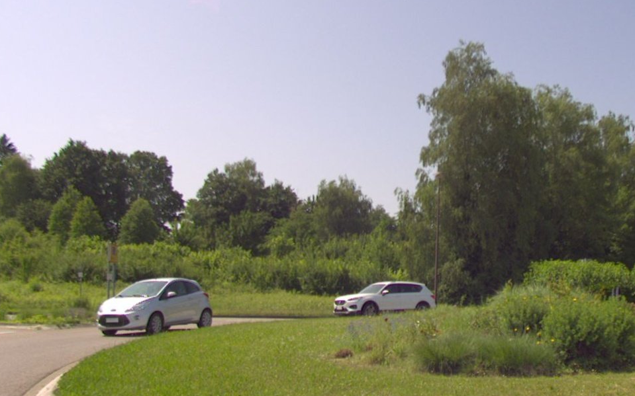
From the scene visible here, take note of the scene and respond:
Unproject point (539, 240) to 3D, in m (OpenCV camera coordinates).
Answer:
(17.21, 3.17, 49.56)

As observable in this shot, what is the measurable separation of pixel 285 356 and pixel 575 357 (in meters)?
4.24

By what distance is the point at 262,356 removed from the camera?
9995 mm

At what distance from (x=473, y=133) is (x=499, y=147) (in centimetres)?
384

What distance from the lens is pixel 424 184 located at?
1982 inches

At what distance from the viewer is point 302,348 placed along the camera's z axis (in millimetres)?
10877

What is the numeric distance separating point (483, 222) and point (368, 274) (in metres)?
9.62

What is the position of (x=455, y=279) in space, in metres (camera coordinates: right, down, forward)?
(9.62, 5.55, 45.03)

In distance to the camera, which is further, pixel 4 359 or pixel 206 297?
pixel 206 297

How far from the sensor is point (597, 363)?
7.83 metres

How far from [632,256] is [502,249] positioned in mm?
20997

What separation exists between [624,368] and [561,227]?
4743cm

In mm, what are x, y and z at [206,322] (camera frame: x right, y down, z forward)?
(-3223, 3548, 19523)

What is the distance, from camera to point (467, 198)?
1823 inches

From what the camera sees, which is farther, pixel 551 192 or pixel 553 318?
pixel 551 192

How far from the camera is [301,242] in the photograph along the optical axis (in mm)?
76097

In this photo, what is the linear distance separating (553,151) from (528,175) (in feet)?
31.8

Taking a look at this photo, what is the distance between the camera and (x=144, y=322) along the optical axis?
17573mm

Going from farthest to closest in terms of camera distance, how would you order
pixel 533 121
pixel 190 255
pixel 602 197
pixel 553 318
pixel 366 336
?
pixel 190 255
pixel 602 197
pixel 533 121
pixel 366 336
pixel 553 318

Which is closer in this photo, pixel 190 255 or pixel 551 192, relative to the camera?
pixel 551 192

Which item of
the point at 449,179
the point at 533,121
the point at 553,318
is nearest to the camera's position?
the point at 553,318

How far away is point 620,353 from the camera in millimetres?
8164

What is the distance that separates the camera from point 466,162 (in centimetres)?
4578
